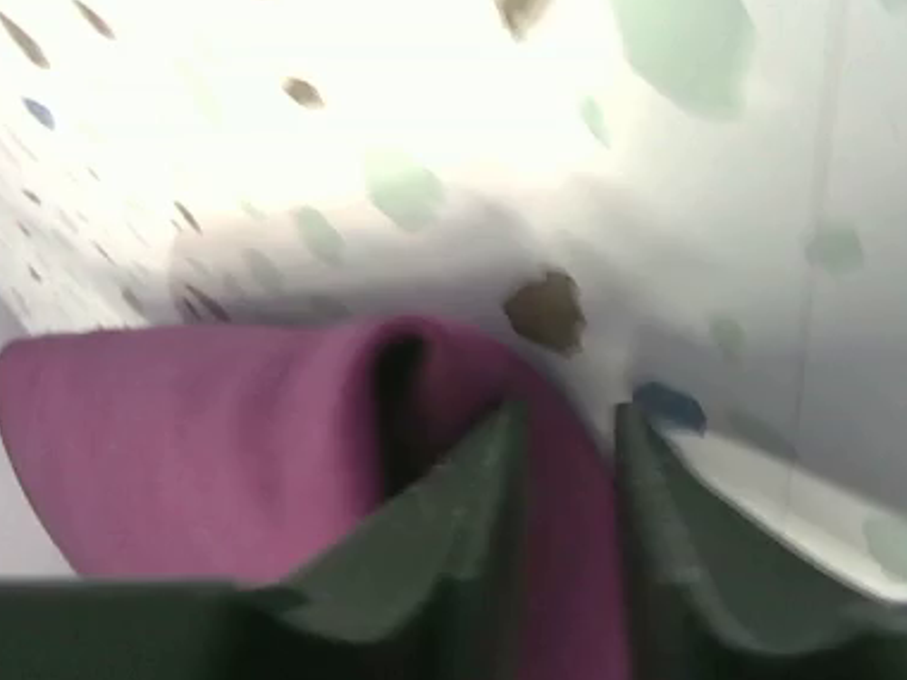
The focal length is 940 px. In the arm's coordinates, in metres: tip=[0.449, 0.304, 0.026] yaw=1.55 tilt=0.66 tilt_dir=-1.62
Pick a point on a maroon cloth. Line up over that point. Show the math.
Maroon cloth: pixel (182, 452)
Going straight down, the gripper lands at: (610, 367)
Gap right in the image ≈ -0.077 m
Gap up in the image ≈ -0.046 m
Image right, in the arm's axes = (cos(yaw), sin(yaw)) = (cos(1.55), sin(1.55)) = (0.021, 1.000)
Image up, in the arm's axes = (-sin(yaw), cos(yaw)) = (-1.000, 0.021)
Move = gap right × image right + gap up × image up = -0.077 × (0.021, 1.000) + (-0.046) × (-1.000, 0.021) = (0.044, -0.078) m
New position = tip + move = (0.449, 0.304) + (0.044, -0.078) = (0.493, 0.226) m
Length of the move = √(0.044² + (-0.078)²) = 0.090 m
Lined up before the move (within 0.02 m)? 0.090 ≥ 0.02, so no
